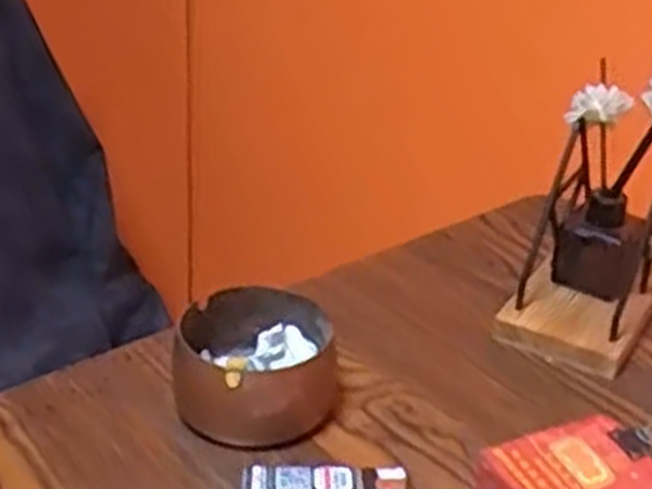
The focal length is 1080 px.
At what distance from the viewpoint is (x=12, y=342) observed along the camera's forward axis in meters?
1.04

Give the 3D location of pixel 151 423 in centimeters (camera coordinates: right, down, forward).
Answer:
(-9.4, 9.6, 58.3)

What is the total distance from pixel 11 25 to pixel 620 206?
2.199 feet

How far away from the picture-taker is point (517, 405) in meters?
0.62

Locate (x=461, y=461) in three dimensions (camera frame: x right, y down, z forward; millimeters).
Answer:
(71, 113, 564)

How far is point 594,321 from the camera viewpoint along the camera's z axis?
67.2 cm

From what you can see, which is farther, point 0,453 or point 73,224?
point 73,224

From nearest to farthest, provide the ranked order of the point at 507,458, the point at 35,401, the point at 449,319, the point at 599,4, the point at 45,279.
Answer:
the point at 507,458 → the point at 35,401 → the point at 449,319 → the point at 45,279 → the point at 599,4

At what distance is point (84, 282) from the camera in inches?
43.22

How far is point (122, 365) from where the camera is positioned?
63.0 cm

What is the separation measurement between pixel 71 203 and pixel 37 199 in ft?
0.12

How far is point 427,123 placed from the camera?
1.84 meters

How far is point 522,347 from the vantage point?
663 mm

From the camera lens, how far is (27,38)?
42.82 inches

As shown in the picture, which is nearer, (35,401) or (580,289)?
(35,401)

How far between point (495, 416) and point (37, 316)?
58.1cm

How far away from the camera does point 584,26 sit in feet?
5.90

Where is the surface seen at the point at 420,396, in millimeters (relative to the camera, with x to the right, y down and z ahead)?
(54, 87, 617)

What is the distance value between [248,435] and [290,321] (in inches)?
3.07

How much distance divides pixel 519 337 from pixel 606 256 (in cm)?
8.5

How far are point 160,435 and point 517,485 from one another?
0.621ft

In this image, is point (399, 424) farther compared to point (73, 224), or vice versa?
point (73, 224)

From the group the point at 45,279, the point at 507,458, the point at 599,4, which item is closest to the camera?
the point at 507,458
